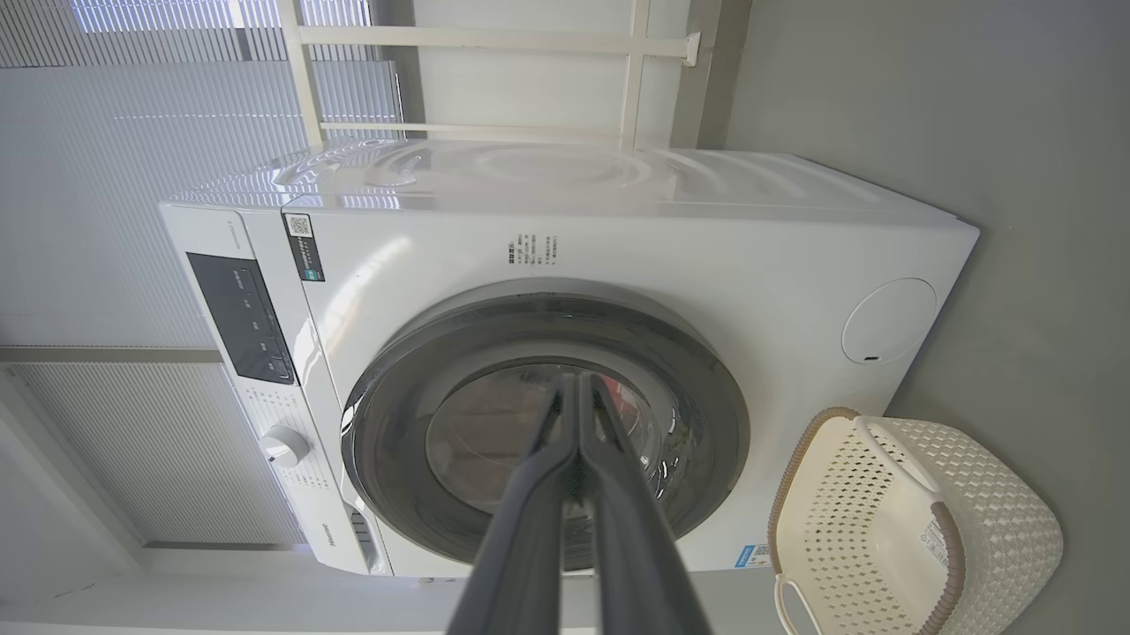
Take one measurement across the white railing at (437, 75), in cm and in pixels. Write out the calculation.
Real size: about 75.2 cm
Opposite edges: (293, 75), (642, 75)
Size in pixels = 642 - 293 = 349 px
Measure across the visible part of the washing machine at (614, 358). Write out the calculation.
Real size: about 77.5 cm
Opposite edges: (224, 358), (913, 358)
Size in pixels = 913 - 224 = 689 px
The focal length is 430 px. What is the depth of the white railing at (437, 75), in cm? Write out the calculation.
Distance = focal length * real size / size in pixels = 430 * 75.2 / 349 = 92.7 cm
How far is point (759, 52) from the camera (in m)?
0.854
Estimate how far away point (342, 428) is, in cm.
46.0
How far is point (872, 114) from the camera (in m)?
0.572
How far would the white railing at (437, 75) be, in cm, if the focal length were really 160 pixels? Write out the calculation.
Distance = focal length * real size / size in pixels = 160 * 75.2 / 349 = 34.5 cm
